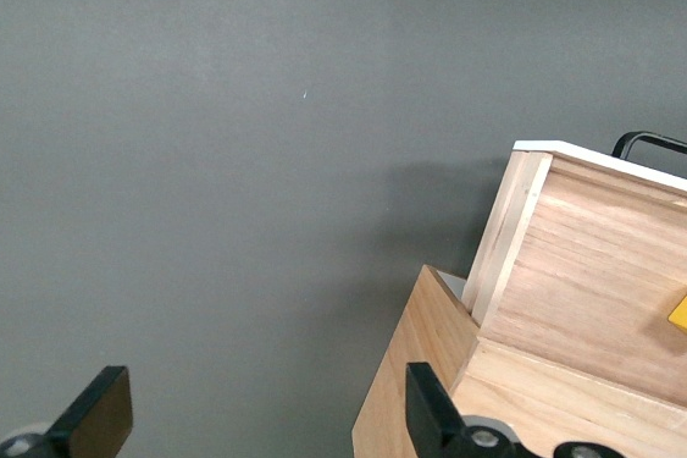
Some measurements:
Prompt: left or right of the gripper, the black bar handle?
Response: Right

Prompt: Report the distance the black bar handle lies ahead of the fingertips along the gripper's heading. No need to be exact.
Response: 26 cm

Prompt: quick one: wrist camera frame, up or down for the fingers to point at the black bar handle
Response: Up

